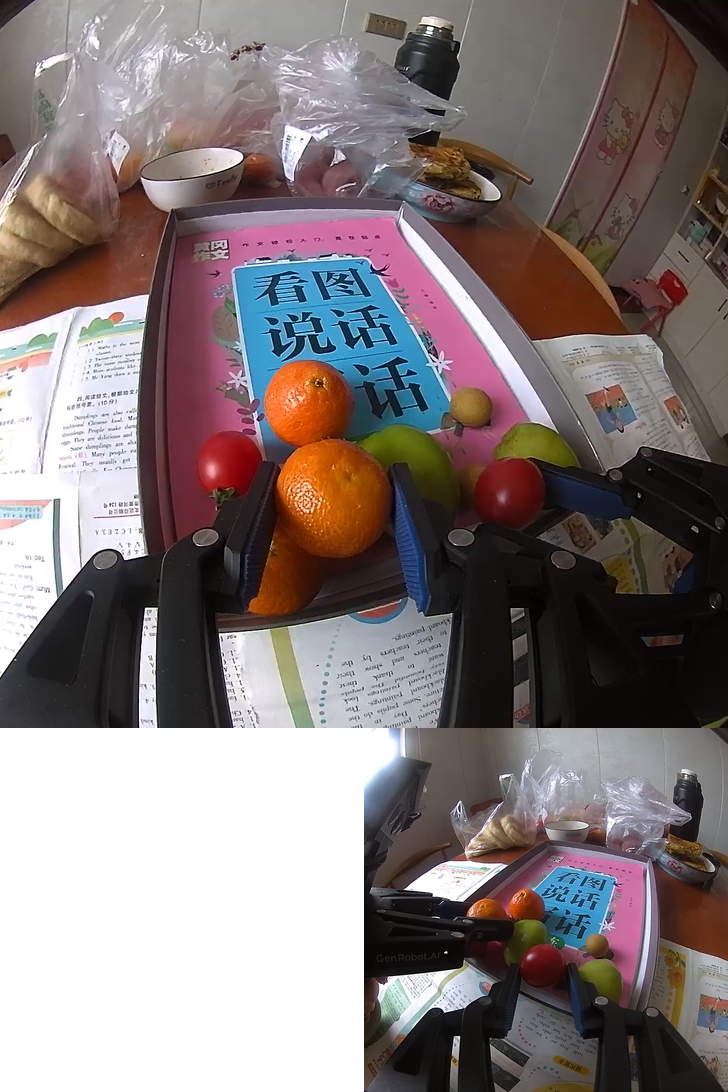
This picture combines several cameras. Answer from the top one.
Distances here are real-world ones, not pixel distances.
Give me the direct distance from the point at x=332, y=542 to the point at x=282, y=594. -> 2.8 centimetres.
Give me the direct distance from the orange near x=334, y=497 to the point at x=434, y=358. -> 14.8 centimetres.
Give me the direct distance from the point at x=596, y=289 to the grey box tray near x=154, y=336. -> 52.7 centimetres.
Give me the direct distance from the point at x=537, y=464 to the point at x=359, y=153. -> 33.2 centimetres.
